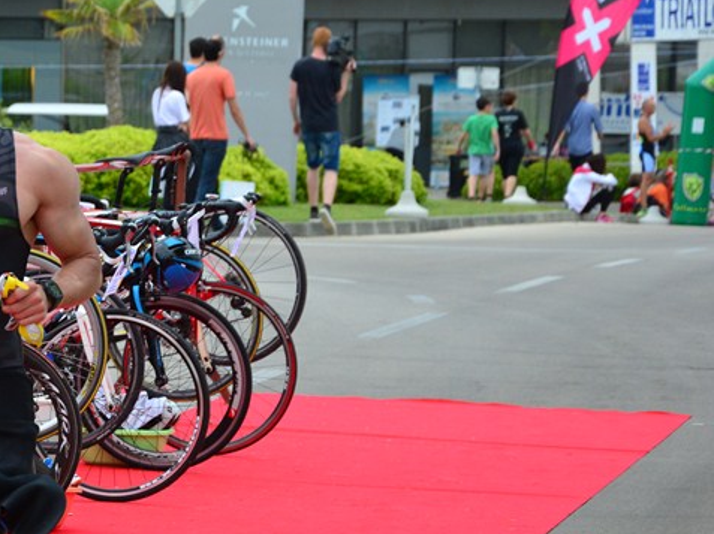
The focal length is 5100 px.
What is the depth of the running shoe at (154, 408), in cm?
1930.0
